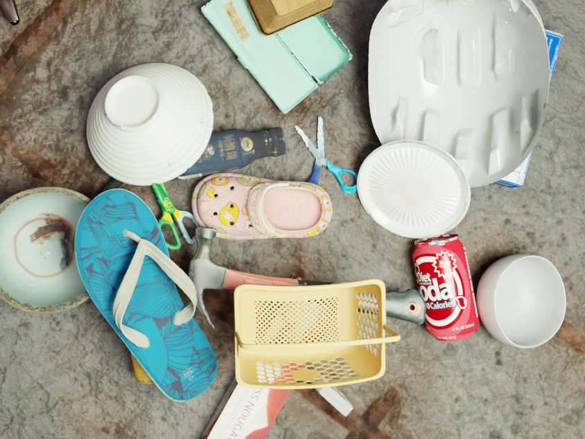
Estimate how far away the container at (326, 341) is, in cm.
77.4
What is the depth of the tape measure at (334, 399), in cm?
90.7
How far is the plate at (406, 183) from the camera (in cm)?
88.9
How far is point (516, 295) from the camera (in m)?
0.896
